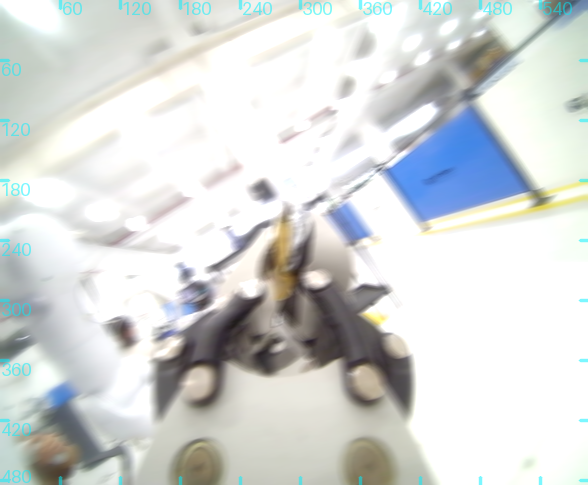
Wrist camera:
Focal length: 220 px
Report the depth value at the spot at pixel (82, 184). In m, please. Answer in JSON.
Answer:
{"answer_m": 4.51}
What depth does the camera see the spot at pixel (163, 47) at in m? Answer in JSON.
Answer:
{"answer_m": 3.79}
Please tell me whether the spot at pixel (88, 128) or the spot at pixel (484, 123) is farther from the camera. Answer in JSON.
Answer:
{"answer": "spot at pixel (88, 128)"}
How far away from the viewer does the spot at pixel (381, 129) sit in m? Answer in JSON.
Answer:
{"answer_m": 7.35}
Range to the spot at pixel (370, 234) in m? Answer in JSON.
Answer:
{"answer_m": 4.40}
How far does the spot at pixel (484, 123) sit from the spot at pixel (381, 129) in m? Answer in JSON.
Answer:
{"answer_m": 6.22}
